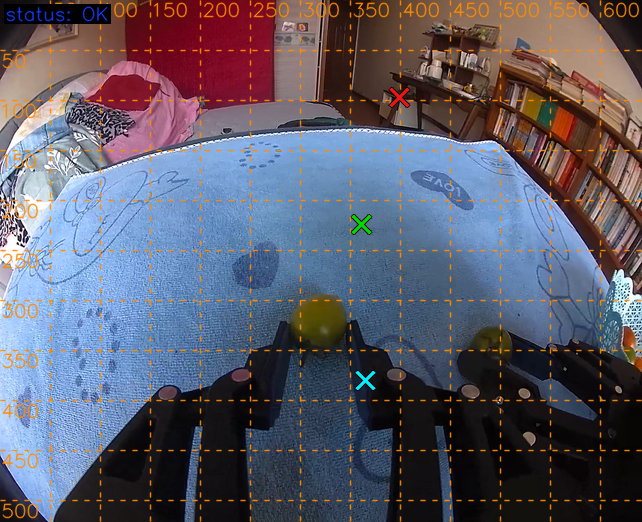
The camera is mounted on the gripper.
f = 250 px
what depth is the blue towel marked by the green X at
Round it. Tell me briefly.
0.19 meters or so.
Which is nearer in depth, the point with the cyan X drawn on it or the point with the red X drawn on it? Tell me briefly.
The point with the cyan X drawn on it is closest.
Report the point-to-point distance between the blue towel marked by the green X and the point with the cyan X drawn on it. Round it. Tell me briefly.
They're about 0.14 meters apart.
